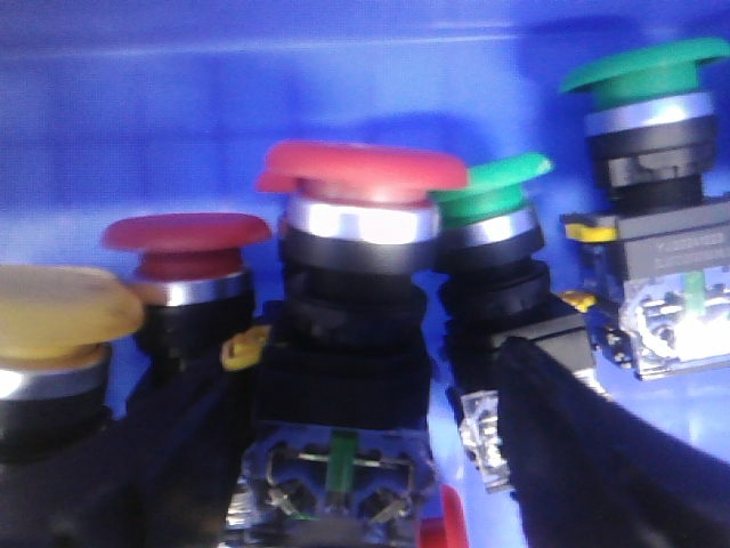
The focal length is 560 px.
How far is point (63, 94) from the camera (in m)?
0.155
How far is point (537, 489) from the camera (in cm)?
9.5
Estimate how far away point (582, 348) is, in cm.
13.5
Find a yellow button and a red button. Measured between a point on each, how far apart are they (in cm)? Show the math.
Yellow button: at (59, 311), depth: about 10.0 cm
Red button: at (184, 246), depth: about 12.1 cm
Gap across the image: about 1.9 cm
Depth gap = 12.1 - 10.0 = 2.1 cm
Distance = sqrt(gap across the image^2 + depth gap^2) = sqrt(1.9^2 + 2.1^2) = 2.8 cm
